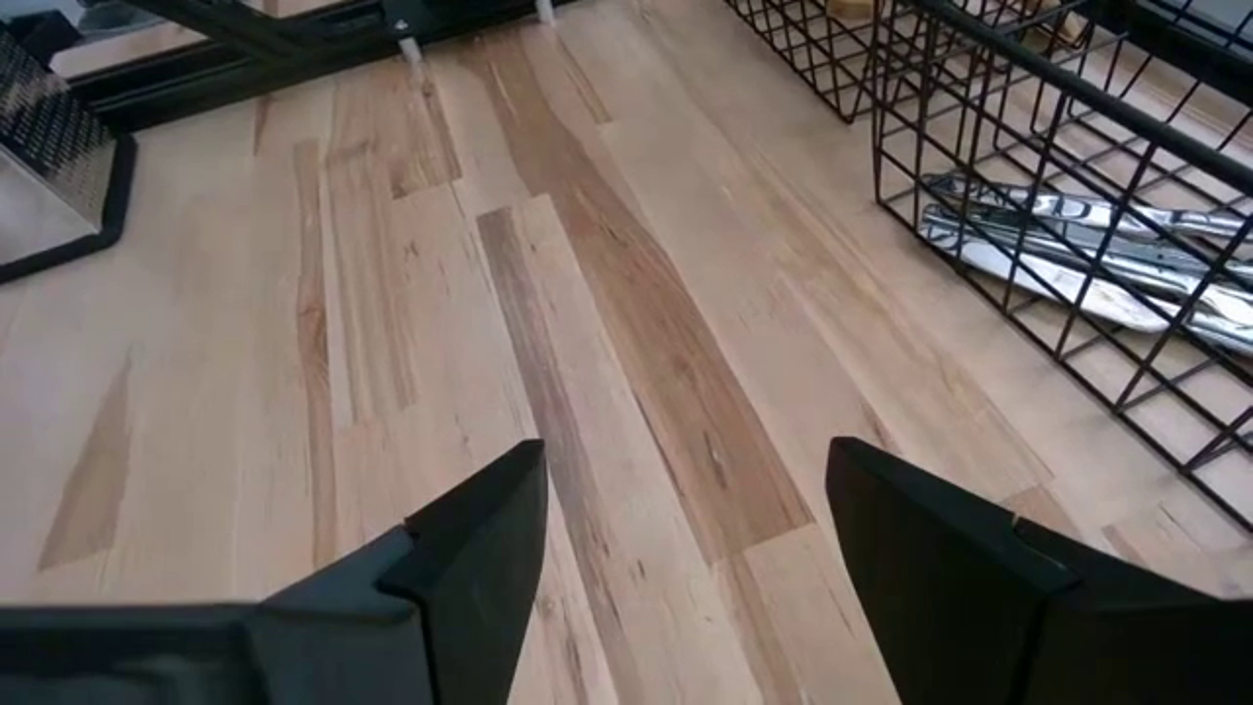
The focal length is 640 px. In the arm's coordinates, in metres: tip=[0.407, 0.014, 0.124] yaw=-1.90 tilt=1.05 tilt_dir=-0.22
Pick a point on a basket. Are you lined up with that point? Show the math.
Basket: at (1089, 216)
Where the gripper would land if lowered straight down: (745, 654)
Offset right in the image ≈ 0.178 m
Offset up in the image ≈ 0.183 m
Image right, in the arm's axes = (cos(yaw), sin(yaw)) = (cos(-1.90), sin(-1.90)) = (-0.323, -0.946)
Image up, in the arm's axes = (-sin(yaw), cos(yaw)) = (0.946, -0.323)
Move = offset right × image right + offset up × image up = 0.178 × (-0.323, -0.946) + 0.183 × (0.946, -0.323) = (0.116, -0.227) m
Target = tip + move = (0.407, 0.014) + (0.116, -0.227) = (0.523, -0.213) m
Length of the move = √(0.116² + (-0.227)²) = 0.255 m
Lined up (within 0.02 m)? 0.255 ≥ 0.02, so no
